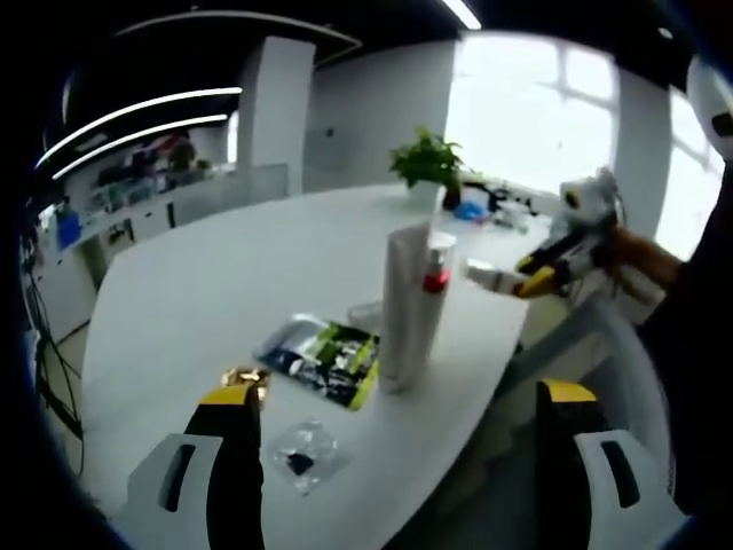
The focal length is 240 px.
estimated 3D distance, the red collar at (434, 287) to the tall white tube at (402, 307) ... 1.9 inches
measured distance the potted plant at (431, 162) to the green-and-black sachet at (328, 354) ... 37.6 inches
point (218, 201) → point (368, 157) length ... 81.7 inches
nearer the camera, the red collar at (434, 287) or the tall white tube at (402, 307) ... the tall white tube
the green-and-black sachet at (328, 354) vs the potted plant at (431, 162) nearer camera ... the green-and-black sachet
3D distance between point (435, 385) and point (330, 280) ... 11.2 inches
depth order point (435, 385) vs point (330, 280) - farther ... point (330, 280)
